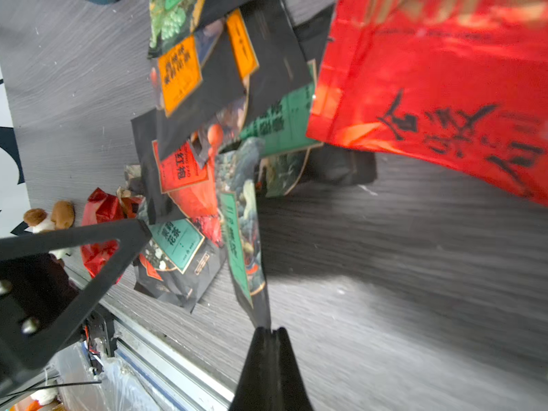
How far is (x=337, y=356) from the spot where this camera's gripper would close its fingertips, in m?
0.06

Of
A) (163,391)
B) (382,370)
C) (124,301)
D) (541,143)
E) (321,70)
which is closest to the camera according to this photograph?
(541,143)

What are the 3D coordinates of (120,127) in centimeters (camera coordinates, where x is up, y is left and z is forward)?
(7.2, 15.2, 23.3)

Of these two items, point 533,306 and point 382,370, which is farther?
point 382,370

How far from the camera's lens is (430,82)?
78 mm

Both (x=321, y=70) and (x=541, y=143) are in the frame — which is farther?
(x=321, y=70)

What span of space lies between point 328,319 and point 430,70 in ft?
0.40

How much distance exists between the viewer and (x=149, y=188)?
176 mm

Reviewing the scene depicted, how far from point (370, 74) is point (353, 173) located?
0.129ft

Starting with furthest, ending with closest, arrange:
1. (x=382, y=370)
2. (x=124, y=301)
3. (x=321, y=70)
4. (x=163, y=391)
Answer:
(x=124, y=301), (x=163, y=391), (x=382, y=370), (x=321, y=70)

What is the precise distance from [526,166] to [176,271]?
8.04 inches

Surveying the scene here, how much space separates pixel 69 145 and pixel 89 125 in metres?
0.09

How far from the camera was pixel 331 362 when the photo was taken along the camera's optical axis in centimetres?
13.8

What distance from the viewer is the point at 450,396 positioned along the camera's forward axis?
0.10 m

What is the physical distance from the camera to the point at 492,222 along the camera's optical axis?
0.278ft

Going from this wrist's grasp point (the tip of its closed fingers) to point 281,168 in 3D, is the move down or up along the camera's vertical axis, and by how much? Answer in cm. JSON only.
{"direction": "up", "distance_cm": 6.9}

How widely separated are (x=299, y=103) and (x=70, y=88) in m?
0.33

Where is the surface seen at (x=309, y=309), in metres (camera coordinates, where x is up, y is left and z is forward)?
(-0.059, -0.022, 0.140)

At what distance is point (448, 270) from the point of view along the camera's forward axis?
95 millimetres

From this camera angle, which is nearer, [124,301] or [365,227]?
[365,227]

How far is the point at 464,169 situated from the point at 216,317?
192 millimetres

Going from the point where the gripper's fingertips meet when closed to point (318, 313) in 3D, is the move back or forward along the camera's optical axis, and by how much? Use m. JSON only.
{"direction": "forward", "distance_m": 0.042}

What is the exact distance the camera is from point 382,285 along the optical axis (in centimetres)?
11.2

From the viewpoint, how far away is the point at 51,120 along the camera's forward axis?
34.5 cm

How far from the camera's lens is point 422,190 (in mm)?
96

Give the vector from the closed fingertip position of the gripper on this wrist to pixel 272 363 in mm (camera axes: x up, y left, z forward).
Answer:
(4, 3, -22)

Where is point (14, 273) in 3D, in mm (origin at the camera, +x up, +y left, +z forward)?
(-32, 129, 117)
